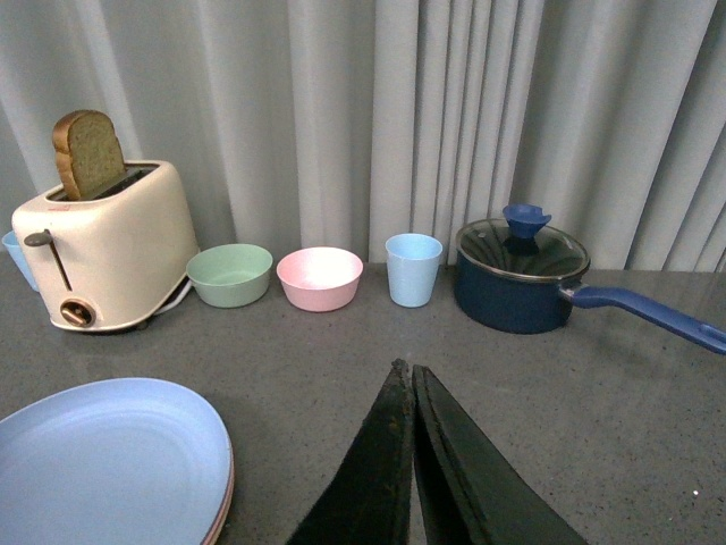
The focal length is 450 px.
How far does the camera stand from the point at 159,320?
575 millimetres

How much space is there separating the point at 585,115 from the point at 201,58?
50.2 cm

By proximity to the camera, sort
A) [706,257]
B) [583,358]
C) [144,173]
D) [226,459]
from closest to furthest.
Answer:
[226,459]
[583,358]
[144,173]
[706,257]

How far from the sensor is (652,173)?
1.982ft

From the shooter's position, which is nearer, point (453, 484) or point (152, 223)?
point (453, 484)

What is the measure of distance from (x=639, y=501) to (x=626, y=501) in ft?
0.034

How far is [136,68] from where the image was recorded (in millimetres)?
595

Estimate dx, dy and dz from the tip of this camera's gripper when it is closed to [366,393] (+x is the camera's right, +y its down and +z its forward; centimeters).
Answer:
(-0.4, 9.7, 36.9)

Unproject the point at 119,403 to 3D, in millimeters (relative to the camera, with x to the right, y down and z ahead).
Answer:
(-228, 117, 419)

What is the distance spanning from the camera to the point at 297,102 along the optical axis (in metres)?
0.598

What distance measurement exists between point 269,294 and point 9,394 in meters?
0.305

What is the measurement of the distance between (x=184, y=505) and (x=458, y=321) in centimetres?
37.3

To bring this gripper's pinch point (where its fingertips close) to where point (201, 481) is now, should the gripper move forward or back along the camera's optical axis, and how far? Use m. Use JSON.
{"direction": "forward", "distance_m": 0.256}

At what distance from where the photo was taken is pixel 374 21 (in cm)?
56.0

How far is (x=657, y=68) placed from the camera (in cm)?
54.7

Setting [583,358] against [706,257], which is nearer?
[583,358]

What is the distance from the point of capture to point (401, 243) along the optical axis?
62.8 centimetres

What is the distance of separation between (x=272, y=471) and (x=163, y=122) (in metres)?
0.512

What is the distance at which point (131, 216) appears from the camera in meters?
0.518

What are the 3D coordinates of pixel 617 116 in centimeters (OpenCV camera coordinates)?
(34.1, -21.7, 60.2)

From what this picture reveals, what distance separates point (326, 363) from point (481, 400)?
0.565ft

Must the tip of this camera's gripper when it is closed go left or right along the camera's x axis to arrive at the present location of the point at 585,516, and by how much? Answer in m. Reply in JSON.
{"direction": "right", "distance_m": 0.170}

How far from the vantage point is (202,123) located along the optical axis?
2.135 ft

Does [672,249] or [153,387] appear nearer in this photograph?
[153,387]

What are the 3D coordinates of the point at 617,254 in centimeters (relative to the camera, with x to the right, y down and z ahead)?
(38.6, -3.5, 68.2)

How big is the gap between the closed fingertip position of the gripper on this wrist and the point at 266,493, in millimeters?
324

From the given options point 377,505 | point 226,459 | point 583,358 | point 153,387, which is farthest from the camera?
point 583,358
